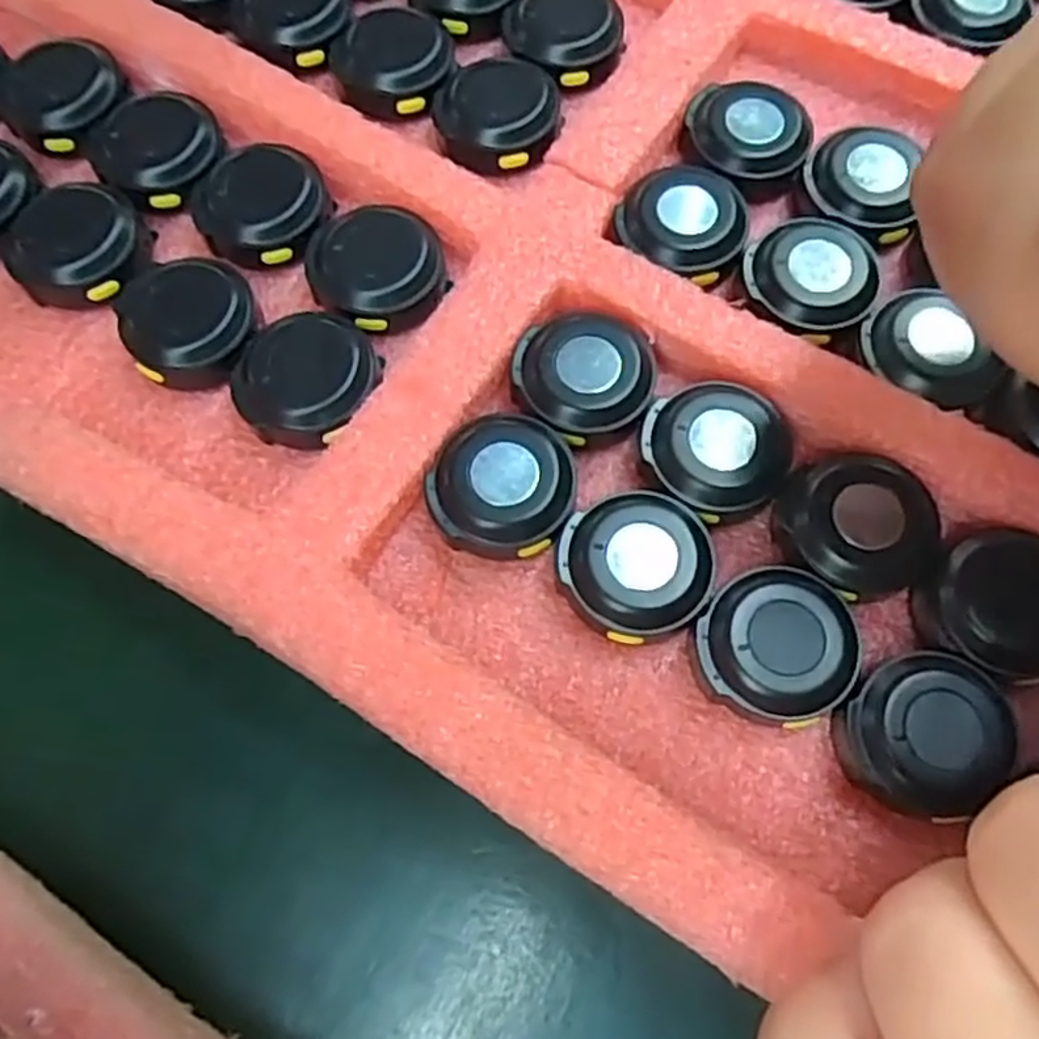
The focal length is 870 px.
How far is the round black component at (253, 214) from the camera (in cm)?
20.5
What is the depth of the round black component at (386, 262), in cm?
19.8
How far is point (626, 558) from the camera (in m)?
0.17
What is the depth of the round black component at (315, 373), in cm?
18.9
